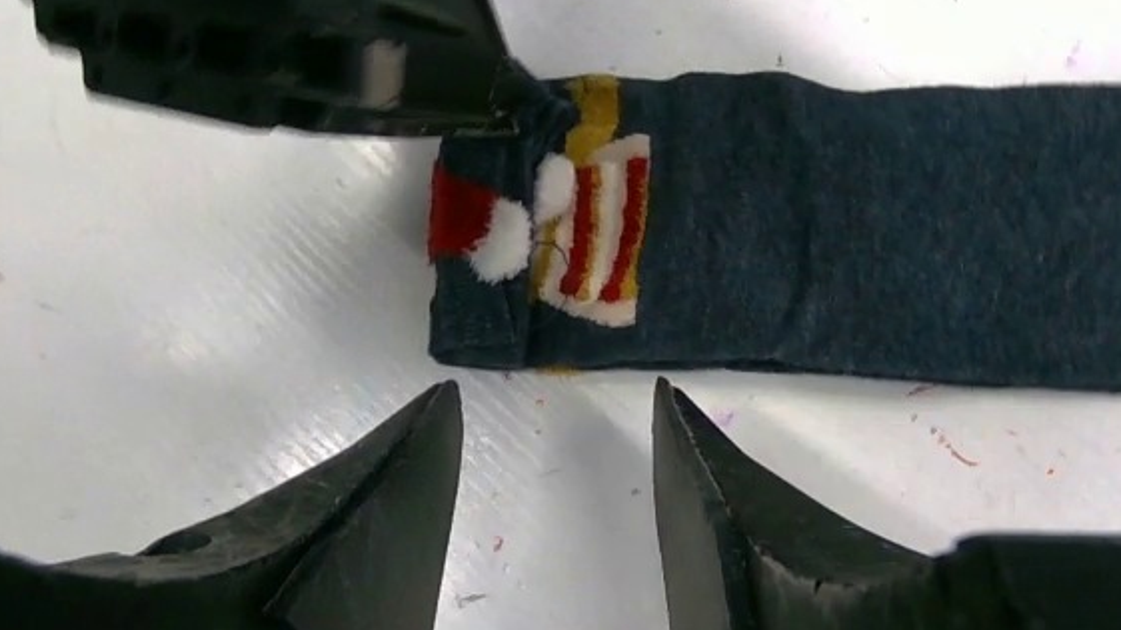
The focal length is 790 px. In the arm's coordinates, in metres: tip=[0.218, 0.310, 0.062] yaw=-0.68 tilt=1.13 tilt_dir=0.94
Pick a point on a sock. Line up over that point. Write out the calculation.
Sock: pixel (772, 221)
Where the gripper would land: (583, 433)
Gap right in the image ≈ 0.050 m
Gap up in the image ≈ 0.053 m
Image right, in the arm's axes = (cos(yaw), sin(yaw)) = (cos(-0.68), sin(-0.68)) = (0.778, -0.629)
Image up, in the arm's axes = (-sin(yaw), cos(yaw)) = (0.629, 0.778)
Move = gap right × image right + gap up × image up = 0.050 × (0.778, -0.629) + 0.053 × (0.629, 0.778) = (0.072, 0.010) m
Target = tip + move = (0.218, 0.310) + (0.072, 0.010) = (0.290, 0.320) m
Distance to move = √(0.072² + 0.010²) = 0.073 m
Already lined up (within 0.02 m)? 0.073 ≥ 0.02, so no
